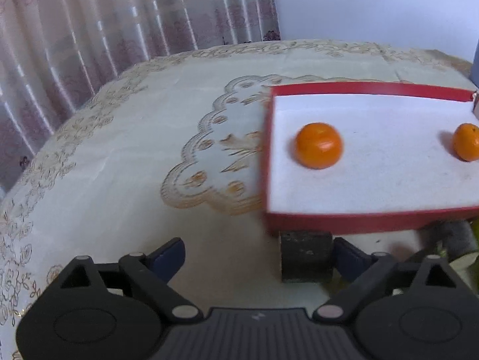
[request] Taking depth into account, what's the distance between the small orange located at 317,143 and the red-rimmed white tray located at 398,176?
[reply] 0.085 meters
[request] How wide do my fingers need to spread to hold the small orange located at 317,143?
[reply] 0.043 meters
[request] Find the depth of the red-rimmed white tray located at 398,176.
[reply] 0.205 meters
